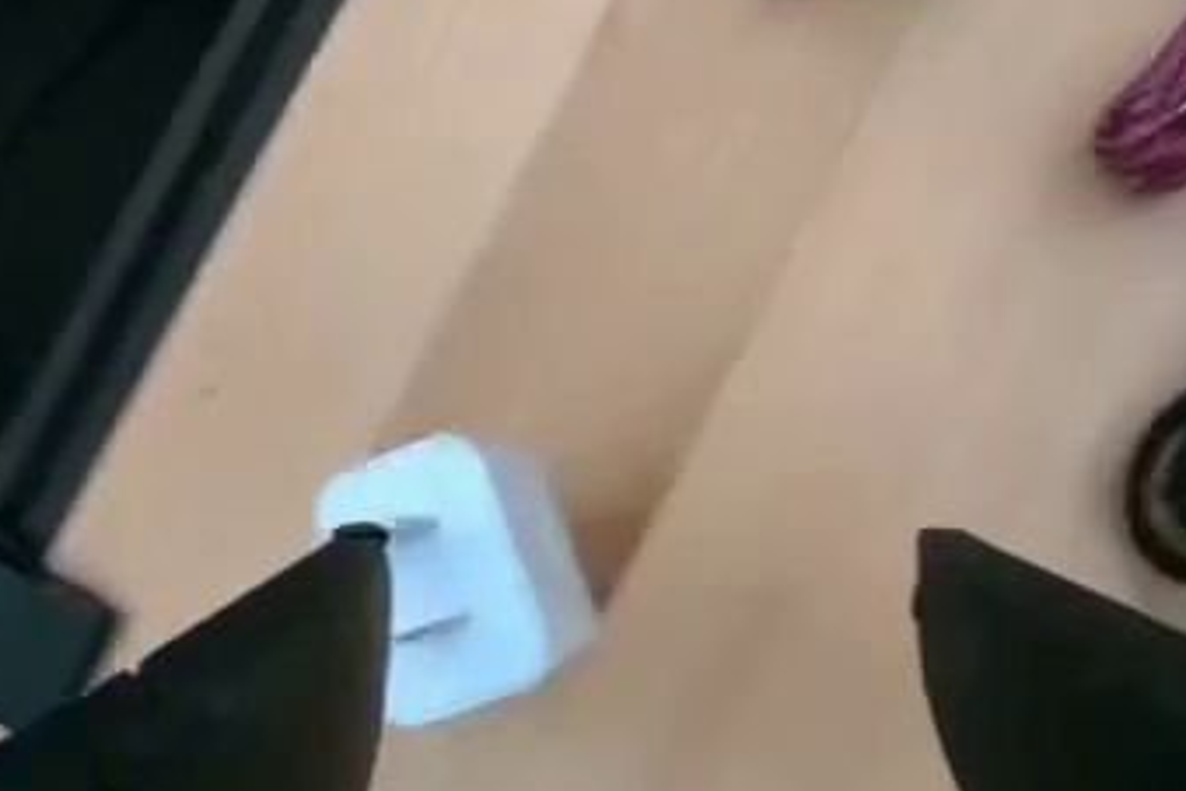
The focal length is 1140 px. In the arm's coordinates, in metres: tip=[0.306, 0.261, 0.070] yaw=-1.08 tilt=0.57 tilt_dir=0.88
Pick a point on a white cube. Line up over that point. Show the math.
White cube: at (456, 579)
Spot straight below the gripper: (710, 570)
Offset right in the picture ≈ -0.028 m
Offset up in the picture ≈ -0.001 m
Picture right, in the arm's axes = (cos(yaw), sin(yaw)) = (cos(-1.08), sin(-1.08)) = (0.471, -0.882)
Picture up, in the arm's axes = (-sin(yaw), cos(yaw)) = (0.882, 0.471)
Move = offset right × picture right + offset up × picture up = -0.028 × (0.471, -0.882) + (-0.001) × (0.882, 0.471) = (-0.014, 0.024) m
New position = tip + move = (0.306, 0.261) + (-0.014, 0.024) = (0.292, 0.285) m
Length of the move = √((-0.014)² + 0.024²) = 0.028 m
Lined up before moving (within 0.02 m)? 0.028 ≥ 0.02, so no
